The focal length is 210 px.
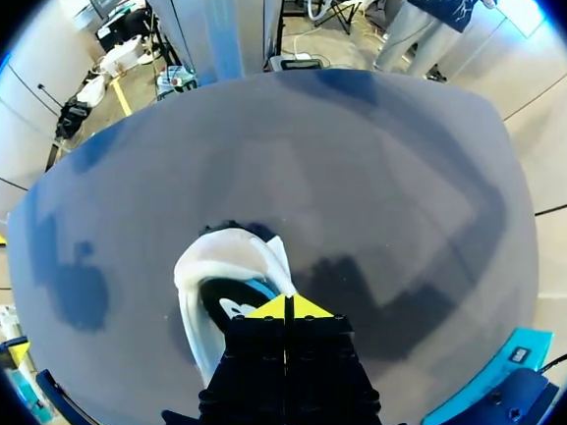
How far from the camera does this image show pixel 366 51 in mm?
1329

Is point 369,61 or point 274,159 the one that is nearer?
point 274,159

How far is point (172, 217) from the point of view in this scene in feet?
0.712

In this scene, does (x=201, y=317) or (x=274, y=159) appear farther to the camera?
(x=274, y=159)

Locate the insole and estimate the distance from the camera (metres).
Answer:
[235,308], 0.119 metres

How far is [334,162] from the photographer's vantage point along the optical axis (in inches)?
9.44

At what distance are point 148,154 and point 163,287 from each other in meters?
0.173

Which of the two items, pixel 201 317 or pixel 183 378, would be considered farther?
pixel 183 378

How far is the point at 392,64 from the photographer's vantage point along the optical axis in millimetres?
1063

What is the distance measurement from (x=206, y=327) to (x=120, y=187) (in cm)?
22.6

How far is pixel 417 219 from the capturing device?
0.758 feet

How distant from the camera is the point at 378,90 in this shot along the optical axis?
0.273 meters

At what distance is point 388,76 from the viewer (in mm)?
285

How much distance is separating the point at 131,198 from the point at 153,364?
0.726ft

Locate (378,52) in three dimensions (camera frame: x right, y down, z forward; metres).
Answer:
(0.863, -1.492, 1.343)

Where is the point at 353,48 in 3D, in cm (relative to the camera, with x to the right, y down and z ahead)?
(59.5, -144.7, 132.5)

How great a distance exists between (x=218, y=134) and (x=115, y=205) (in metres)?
0.173

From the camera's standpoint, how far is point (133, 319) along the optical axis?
18.7 centimetres
